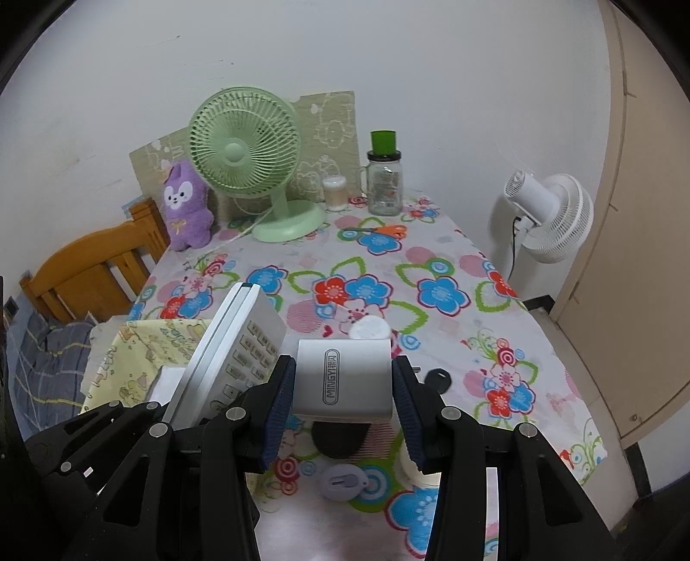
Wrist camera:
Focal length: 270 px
Depth-wise, how much farther is the black fob located at (438, 380) than the grey round tag located at (343, 483) (cm)? Return JSON. Answer: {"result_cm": 7.6}
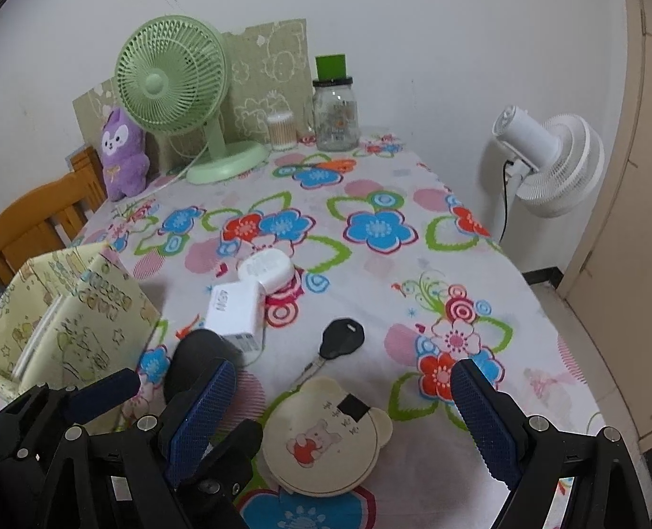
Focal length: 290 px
Depth-wise, how much farther is the spot at pixel (118, 123) than the spot at pixel (381, 343) (cm)? Return JSON. Answer: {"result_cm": 26.2}
